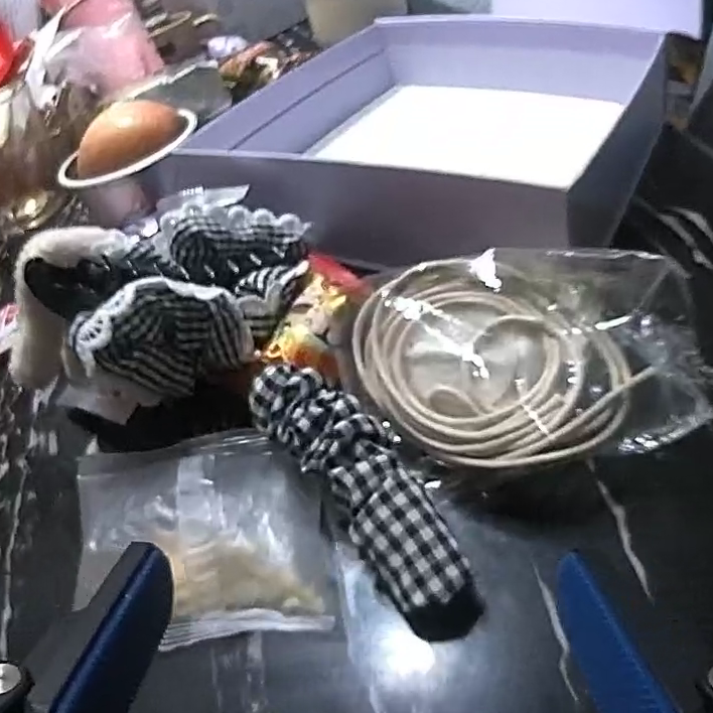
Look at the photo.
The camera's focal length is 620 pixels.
**Moving the lilac box at (554,110) toward the black-and-white checked cloth at (403,537): is that a move to the left or to the right in this view?**
left

**Is the black-and-white checked cloth at (403,537) small enough across to fit between gripper fingers set to 1 cm? Reply YES or NO.**
NO.

**When the black-and-white checked cloth at (403,537) is the comparison point, does the lilac box at (554,110) sit farther from the camera or closer to it?**
farther

**For reaching the lilac box at (554,110), does the black-and-white checked cloth at (403,537) go up or down in the picture?**
up

